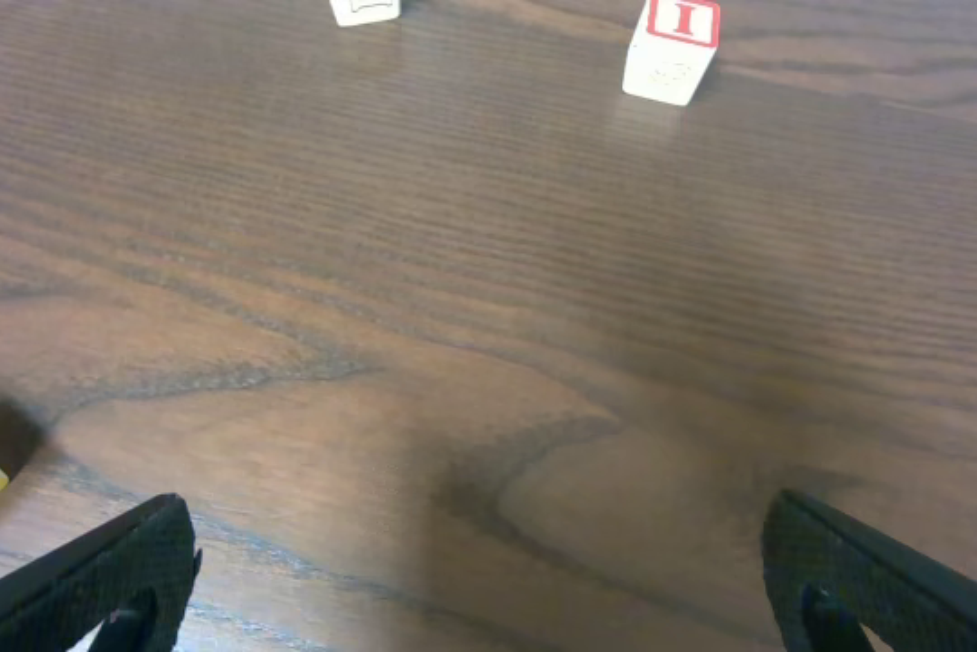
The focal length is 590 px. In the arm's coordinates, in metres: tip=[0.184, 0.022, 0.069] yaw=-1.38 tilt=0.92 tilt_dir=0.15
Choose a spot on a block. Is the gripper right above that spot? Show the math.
Block: at (677, 33)
Where the gripper would land: (451, 580)
Error right in the image ≈ 0.084 m
Error up in the image ≈ 0.198 m
Image right, in the arm's axes = (cos(yaw), sin(yaw)) = (cos(-1.38), sin(-1.38)) = (0.190, -0.982)
Image up, in the arm's axes = (-sin(yaw), cos(yaw)) = (0.982, 0.190)
Move = error right × image right + error up × image up = 0.084 × (0.190, -0.982) + 0.198 × (0.982, 0.190) = (0.210, -0.045) m
Target = tip + move = (0.184, 0.022) + (0.210, -0.045) = (0.394, -0.023) m
Distance to move = √(0.210² + (-0.045)²) = 0.215 m
Lined up (within 0.02 m)? 0.215 ≥ 0.02, so no
